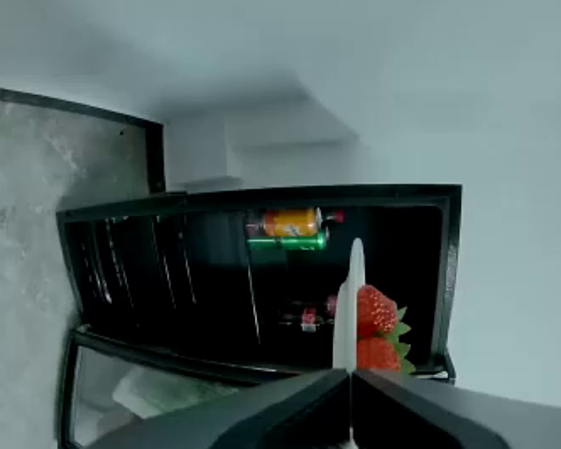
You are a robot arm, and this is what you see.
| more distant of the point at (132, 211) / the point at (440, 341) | the point at (132, 211) |
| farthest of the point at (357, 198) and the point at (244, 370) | the point at (244, 370) |
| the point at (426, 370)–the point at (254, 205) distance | 17 inches |
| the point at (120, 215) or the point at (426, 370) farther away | the point at (120, 215) |
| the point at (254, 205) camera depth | 17 inches |
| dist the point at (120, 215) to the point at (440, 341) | 28 inches |
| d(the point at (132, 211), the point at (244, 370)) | 16 inches |
